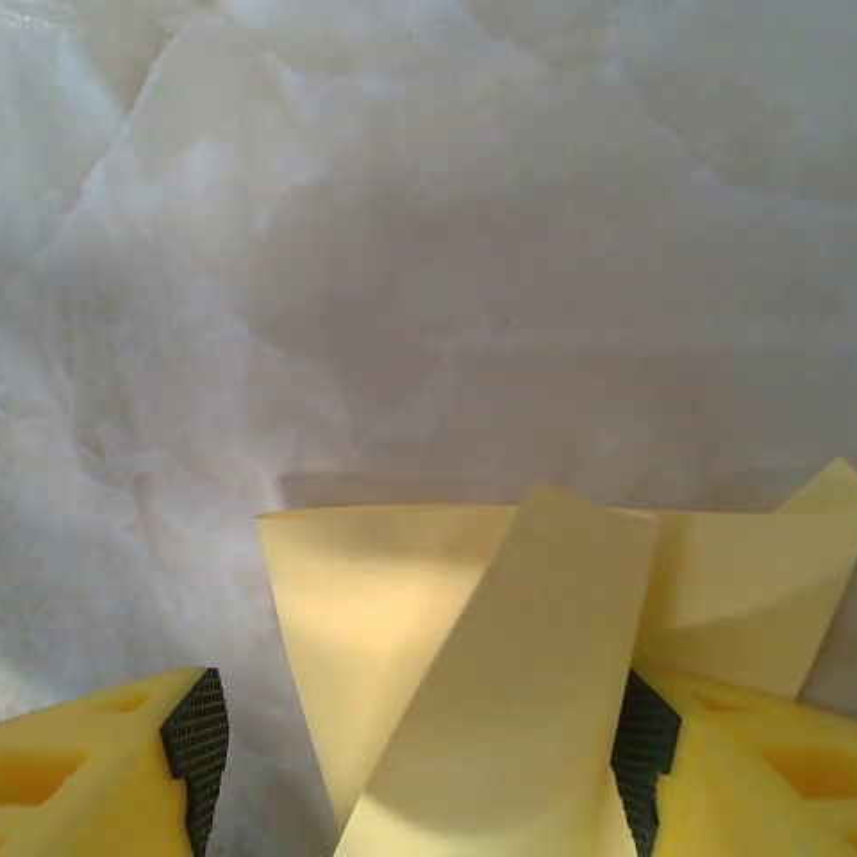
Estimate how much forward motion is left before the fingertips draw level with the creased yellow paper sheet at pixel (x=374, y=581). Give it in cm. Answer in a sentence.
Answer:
The forward distance from the fingertips along the approach axis to the creased yellow paper sheet at pixel (x=374, y=581) is 2.3 cm.
